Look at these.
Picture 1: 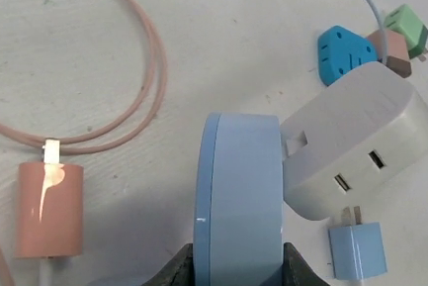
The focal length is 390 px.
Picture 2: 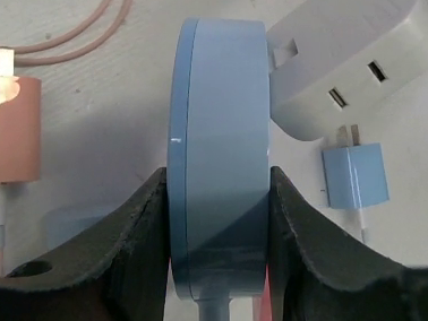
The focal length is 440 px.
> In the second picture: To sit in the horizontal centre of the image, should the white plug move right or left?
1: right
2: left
2
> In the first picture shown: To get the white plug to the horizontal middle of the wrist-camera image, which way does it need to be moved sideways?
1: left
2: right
1
